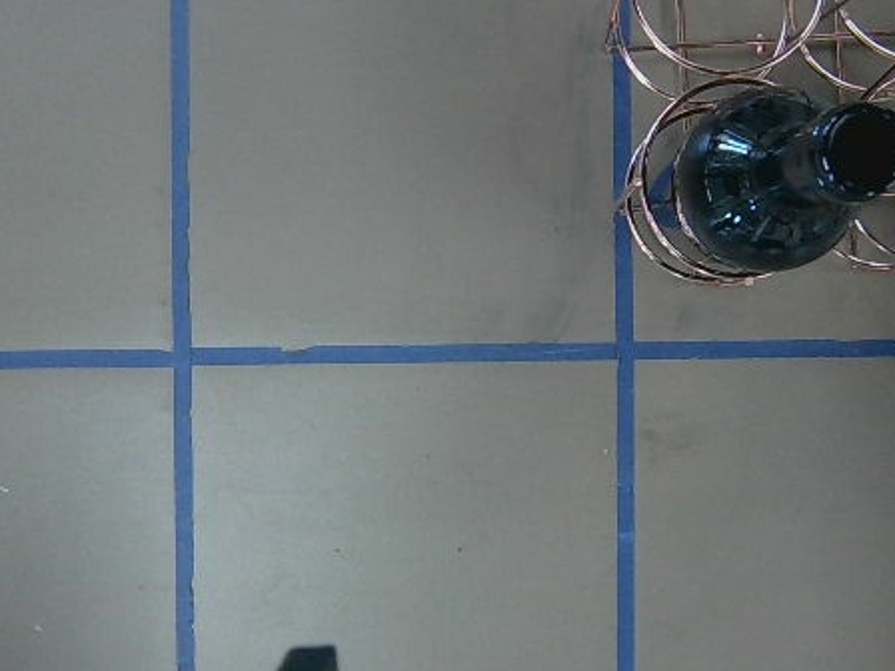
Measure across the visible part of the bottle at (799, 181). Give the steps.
True size ≈ 6.8 cm
Opposite edges: (717, 104), (848, 227)
Apparent size = √((848 − 717)² + (227 − 104)²) = 180 px
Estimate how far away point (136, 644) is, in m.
0.512
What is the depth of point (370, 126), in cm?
51.0
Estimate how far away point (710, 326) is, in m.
0.515
